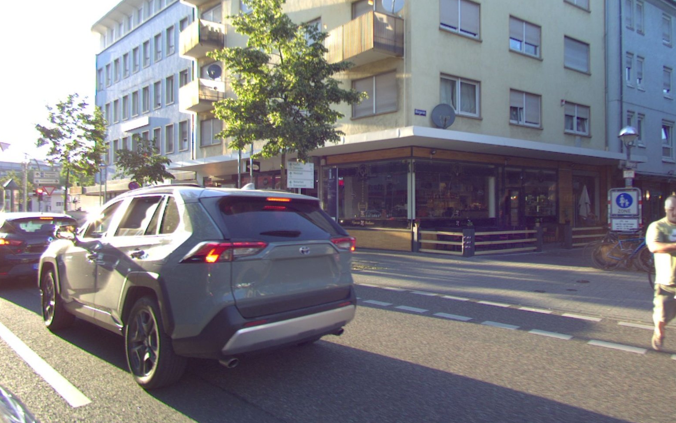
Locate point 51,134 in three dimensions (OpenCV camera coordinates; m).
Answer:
(-17.60, -4.61, 27.48)

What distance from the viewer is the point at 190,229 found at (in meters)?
3.38

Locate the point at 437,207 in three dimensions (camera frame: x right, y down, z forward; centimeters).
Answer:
(512, -19, 2201)

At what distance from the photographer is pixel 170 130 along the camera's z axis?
28.1 metres

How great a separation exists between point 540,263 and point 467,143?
14.9 feet

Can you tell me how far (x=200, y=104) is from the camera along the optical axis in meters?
23.1

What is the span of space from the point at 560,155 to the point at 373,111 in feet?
27.3

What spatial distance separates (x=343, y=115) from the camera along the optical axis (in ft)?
46.9

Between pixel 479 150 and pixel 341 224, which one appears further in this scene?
pixel 479 150

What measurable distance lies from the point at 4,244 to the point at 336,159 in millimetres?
11138

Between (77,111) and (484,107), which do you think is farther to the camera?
(77,111)

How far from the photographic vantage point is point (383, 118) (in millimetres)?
15789

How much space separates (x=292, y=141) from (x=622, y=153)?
15506 mm

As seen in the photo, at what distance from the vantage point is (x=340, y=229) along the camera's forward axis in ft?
13.6

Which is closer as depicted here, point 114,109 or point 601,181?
point 601,181

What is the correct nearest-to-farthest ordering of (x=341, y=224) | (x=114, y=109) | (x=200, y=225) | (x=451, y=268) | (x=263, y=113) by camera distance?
(x=200, y=225)
(x=341, y=224)
(x=451, y=268)
(x=263, y=113)
(x=114, y=109)

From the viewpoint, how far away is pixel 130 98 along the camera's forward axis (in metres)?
32.1

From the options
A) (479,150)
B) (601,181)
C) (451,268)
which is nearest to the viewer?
(451,268)

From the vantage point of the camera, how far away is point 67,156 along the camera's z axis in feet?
91.8

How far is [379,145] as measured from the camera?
589 inches

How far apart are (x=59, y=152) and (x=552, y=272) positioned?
91.4ft

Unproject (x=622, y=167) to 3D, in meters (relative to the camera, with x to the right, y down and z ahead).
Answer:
(14.39, -2.15, 21.18)

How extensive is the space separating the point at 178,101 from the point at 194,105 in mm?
4360
